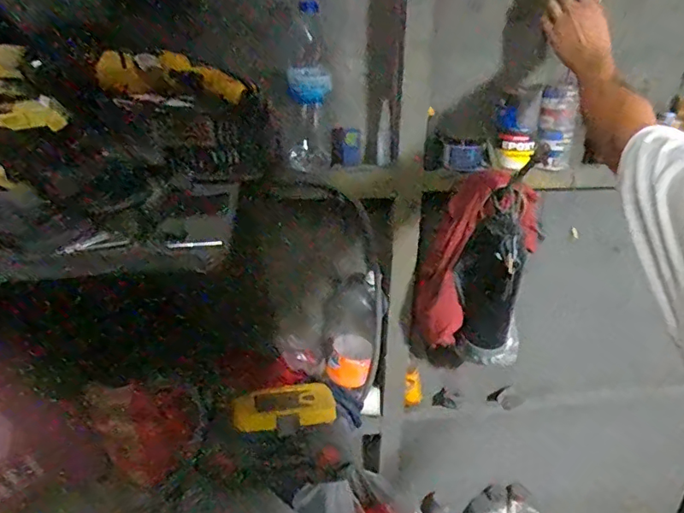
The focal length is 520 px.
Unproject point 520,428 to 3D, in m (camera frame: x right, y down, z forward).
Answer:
(0.429, 0.413, 1.228)

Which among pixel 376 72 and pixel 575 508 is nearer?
pixel 376 72

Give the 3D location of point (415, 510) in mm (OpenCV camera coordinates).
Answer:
(180, 612, 1258)

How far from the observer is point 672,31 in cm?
84.7

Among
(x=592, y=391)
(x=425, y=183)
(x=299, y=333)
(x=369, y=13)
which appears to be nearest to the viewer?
(x=369, y=13)

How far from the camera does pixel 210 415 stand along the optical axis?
0.927 metres

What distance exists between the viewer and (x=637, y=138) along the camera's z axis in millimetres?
538

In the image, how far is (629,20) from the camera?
0.831 m

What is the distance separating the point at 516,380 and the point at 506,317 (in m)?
0.298

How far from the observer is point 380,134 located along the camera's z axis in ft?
2.913

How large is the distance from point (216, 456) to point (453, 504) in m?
0.652

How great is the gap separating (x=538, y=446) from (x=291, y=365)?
0.664 meters

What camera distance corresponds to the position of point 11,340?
2.417 feet

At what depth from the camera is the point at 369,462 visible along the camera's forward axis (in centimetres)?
117.4

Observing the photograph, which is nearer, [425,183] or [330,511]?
[425,183]

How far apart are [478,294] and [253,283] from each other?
1.333 feet

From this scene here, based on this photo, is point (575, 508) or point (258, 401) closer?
point (258, 401)

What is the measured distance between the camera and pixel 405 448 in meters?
1.182

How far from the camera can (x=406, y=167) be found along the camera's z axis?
909 mm

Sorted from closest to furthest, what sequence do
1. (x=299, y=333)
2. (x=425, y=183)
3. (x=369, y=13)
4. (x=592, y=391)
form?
(x=369, y=13), (x=425, y=183), (x=299, y=333), (x=592, y=391)

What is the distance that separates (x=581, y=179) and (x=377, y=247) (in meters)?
0.398

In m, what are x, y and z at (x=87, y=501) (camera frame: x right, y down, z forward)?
(-0.426, 0.411, 0.907)

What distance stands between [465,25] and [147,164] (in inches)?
21.01
